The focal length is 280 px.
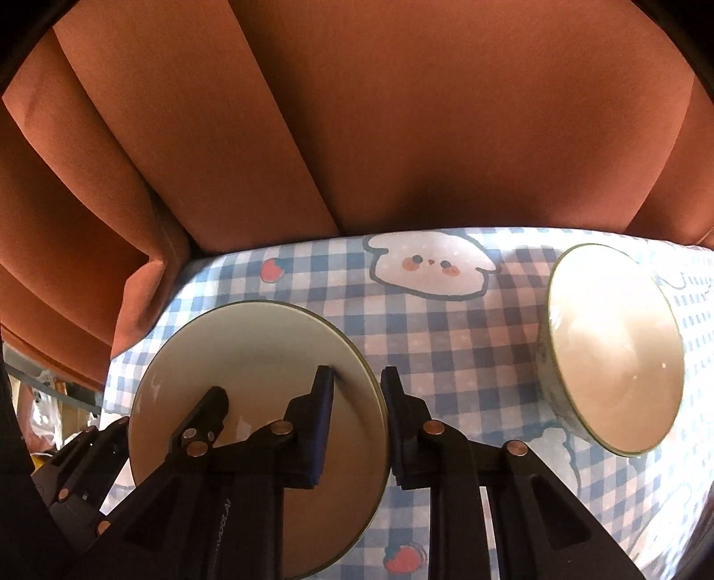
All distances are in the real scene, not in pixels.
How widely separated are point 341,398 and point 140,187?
0.604 ft

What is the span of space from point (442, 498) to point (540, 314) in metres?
0.182

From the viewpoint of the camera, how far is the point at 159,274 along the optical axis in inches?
7.04

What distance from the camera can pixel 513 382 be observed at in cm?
15.9

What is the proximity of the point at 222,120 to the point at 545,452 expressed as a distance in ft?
0.931

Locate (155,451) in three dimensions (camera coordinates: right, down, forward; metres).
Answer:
(-0.100, 0.073, 0.097)

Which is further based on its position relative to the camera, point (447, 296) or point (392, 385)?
point (447, 296)

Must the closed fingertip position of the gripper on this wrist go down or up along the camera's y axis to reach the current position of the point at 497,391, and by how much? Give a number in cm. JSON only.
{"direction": "down", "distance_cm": 1.9}

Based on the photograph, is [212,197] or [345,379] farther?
[212,197]

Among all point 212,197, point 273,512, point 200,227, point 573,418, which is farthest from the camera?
point 200,227

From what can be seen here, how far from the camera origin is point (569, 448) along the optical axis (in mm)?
127

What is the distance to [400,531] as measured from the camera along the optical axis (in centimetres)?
12.4

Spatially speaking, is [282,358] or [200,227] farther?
[200,227]

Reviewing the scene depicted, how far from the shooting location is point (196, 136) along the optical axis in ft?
0.386

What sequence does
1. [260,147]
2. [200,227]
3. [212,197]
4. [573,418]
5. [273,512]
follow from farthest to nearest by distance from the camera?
[200,227]
[212,197]
[260,147]
[573,418]
[273,512]

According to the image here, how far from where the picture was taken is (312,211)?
20.7 cm

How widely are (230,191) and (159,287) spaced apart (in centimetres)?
11.4

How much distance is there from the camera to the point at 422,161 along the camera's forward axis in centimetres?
16.8

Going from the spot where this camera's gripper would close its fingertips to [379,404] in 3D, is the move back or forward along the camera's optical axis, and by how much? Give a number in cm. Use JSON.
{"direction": "back", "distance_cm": 3.8}

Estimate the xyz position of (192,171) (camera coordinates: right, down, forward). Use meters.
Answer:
(-0.105, -0.088, 0.140)

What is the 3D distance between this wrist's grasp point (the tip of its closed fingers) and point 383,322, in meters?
0.071

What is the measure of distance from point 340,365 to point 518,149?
187 millimetres

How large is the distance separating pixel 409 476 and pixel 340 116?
6.92 inches

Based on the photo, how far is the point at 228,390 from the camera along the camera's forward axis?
0.424 feet

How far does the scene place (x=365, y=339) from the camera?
0.621ft

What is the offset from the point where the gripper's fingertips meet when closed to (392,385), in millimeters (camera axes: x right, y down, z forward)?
(13, -7, -30)

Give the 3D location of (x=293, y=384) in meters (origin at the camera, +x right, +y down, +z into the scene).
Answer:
(-0.029, 0.037, 0.127)
